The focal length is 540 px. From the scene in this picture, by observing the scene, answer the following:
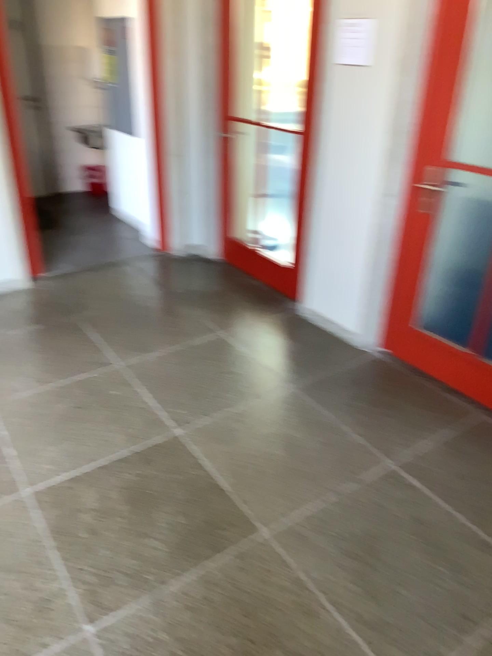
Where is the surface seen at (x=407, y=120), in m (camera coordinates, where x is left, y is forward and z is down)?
(-0.79, 2.65, -0.97)

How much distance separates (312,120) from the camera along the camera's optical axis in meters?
3.11

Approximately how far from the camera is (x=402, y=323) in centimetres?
297

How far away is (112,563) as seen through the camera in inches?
73.5

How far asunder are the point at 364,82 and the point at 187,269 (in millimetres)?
2043

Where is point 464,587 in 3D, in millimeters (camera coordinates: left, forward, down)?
(-730, 1817, 887)

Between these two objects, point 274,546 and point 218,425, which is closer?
point 274,546

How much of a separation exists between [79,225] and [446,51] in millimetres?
3437

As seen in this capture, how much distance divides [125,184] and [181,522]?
3.22 metres

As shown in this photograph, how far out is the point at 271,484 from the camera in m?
2.21

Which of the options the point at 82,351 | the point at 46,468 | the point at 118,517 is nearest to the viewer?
the point at 118,517

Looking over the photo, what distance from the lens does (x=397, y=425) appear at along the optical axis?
257 centimetres

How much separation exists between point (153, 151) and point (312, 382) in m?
2.38

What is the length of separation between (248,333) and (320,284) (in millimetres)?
561

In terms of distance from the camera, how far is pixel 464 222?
266 centimetres

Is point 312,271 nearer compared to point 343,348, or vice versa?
point 343,348

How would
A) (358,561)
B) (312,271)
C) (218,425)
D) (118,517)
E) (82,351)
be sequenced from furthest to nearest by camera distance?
(312,271), (82,351), (218,425), (118,517), (358,561)

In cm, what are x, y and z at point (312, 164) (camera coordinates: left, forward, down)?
(-40, 320, -92)

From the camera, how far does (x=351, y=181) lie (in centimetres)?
297

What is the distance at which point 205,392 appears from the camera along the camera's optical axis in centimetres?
279

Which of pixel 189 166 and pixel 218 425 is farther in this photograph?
pixel 189 166

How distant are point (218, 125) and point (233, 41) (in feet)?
1.96

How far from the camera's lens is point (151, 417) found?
259 cm
